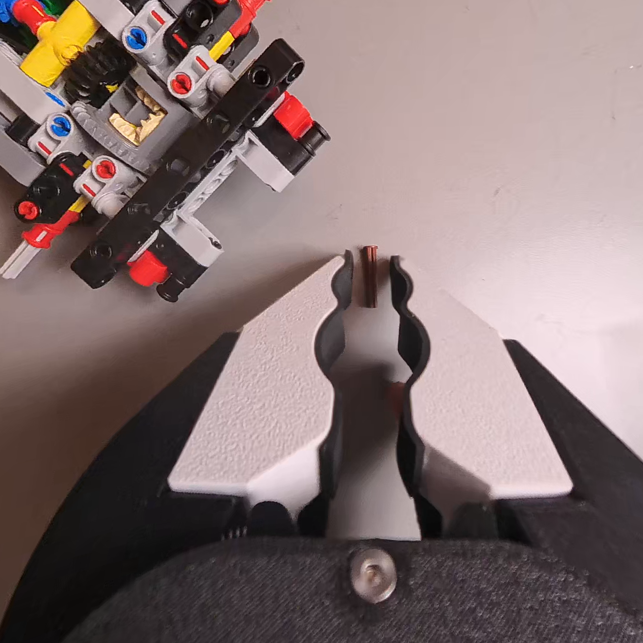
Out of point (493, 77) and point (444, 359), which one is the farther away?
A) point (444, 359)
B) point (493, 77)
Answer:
B
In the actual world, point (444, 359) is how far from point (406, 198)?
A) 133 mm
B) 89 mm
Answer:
B
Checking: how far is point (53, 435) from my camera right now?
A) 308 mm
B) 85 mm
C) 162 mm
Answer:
C
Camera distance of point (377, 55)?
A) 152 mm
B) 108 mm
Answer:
A
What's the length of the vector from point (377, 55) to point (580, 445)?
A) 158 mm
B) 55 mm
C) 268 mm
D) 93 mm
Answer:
A
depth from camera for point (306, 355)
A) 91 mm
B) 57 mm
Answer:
A
